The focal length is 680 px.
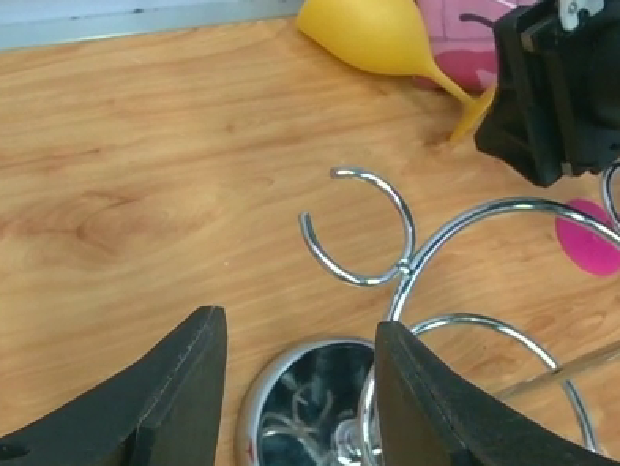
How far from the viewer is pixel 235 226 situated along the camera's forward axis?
0.496 m

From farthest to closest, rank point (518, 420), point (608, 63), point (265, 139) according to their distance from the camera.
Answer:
point (265, 139)
point (608, 63)
point (518, 420)

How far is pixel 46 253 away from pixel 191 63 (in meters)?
0.196

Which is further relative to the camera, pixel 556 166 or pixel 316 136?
pixel 316 136

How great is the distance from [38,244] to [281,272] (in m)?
0.166

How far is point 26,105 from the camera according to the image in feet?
1.569

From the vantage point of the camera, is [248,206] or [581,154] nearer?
[581,154]

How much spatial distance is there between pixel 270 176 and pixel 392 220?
0.342ft

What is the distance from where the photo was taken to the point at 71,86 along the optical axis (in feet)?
1.633

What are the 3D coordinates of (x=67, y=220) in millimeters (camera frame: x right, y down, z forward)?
(-163, -8, 454)

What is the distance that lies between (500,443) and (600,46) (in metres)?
0.311

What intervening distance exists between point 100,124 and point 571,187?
16.44 inches

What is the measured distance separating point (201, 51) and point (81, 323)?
0.245 metres

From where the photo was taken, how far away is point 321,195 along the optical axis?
53.4 centimetres

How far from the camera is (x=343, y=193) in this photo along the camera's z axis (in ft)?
1.779

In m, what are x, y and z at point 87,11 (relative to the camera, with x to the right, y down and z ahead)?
(-0.178, -0.177, 0.543)

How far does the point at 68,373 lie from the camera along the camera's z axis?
41.3 centimetres

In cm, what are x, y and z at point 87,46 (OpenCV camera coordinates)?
(-16.9, -14.1, 51.6)

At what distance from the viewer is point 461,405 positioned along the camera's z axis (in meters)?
0.093

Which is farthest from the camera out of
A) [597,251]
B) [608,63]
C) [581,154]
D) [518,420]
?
[597,251]

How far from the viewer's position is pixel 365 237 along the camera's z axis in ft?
1.745

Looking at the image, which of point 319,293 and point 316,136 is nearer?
point 319,293

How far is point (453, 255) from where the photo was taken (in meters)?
0.554
